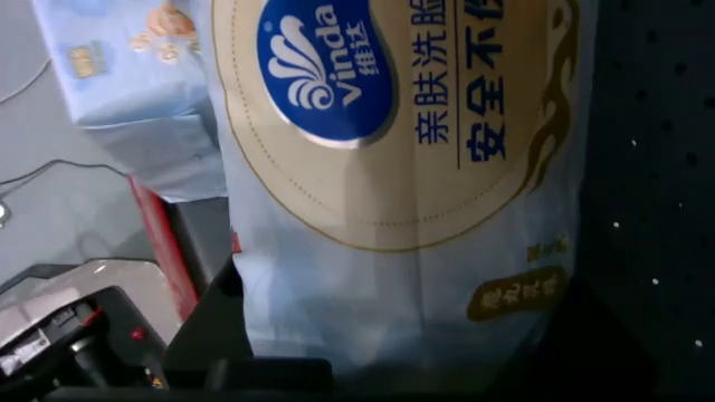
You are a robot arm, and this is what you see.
camera to pixel (455, 354) distance pls
In millimeters, please.
73 millimeters
camera to pixel (412, 277) distance pls
In millimeters, please.
69 millimeters
camera to pixel (364, 245) distance pls
In millimeters, please.
69 millimeters
camera to pixel (180, 288) distance pls
In millimeters, please.
234 millimeters
camera to pixel (162, 251) distance pls
In millimeters, please.
242 millimeters
camera to pixel (169, 198) distance pls
In millimeters, please.
239 millimeters
How far apart, point to point, are pixel (180, 288) and pixel (162, 251)? In millimeters, please.
28 millimeters
Next, the distance between pixel (284, 152) and pixel (364, 245). In millimeters, please.
22 millimeters
